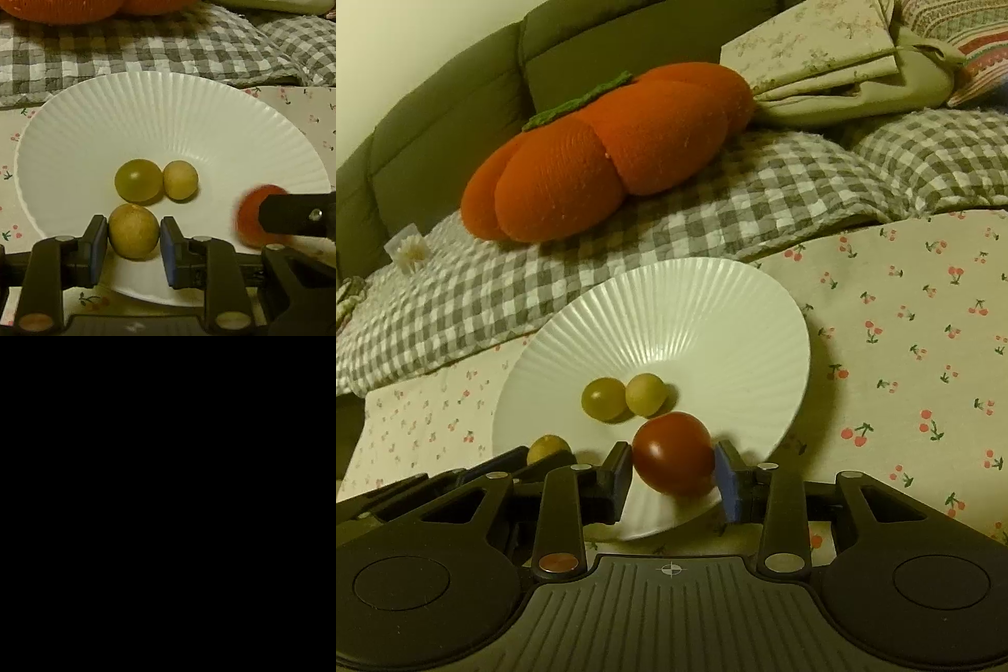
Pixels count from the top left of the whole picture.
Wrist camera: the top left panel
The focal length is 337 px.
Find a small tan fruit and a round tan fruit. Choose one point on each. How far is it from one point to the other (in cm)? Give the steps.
Small tan fruit: pixel (180, 180), depth: about 22.2 cm
Round tan fruit: pixel (134, 232), depth: about 14.9 cm
Difference in the image plane: about 3.5 cm
Depth difference = 22.2 - 14.9 = 7.3 cm
Distance = sqrt(difference in the image plane^2 + depth difference^2) = sqrt(3.5^2 + 7.3^2) = 8.1 cm
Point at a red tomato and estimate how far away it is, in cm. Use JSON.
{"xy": [249, 216], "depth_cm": 16.8}
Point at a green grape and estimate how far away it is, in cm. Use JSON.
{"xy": [137, 180], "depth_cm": 21.5}
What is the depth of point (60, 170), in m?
0.21
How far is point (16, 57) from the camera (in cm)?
29.7
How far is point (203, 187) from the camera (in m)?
0.24
